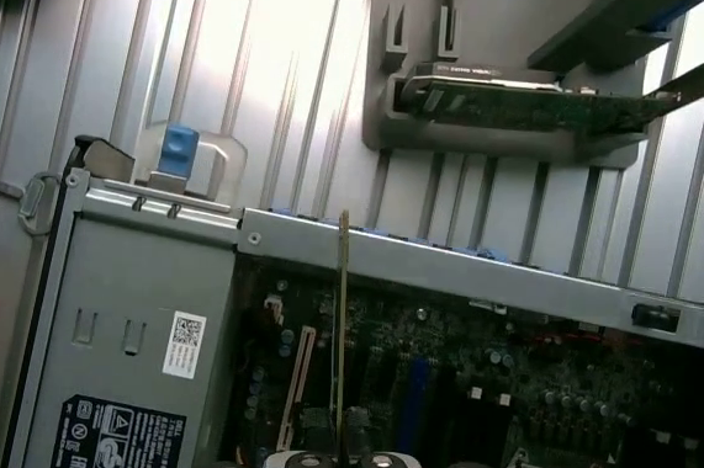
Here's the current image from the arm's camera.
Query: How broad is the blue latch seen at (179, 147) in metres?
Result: 0.014
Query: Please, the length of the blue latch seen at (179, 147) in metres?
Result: 0.021
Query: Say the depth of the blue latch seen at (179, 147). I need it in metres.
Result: 0.199
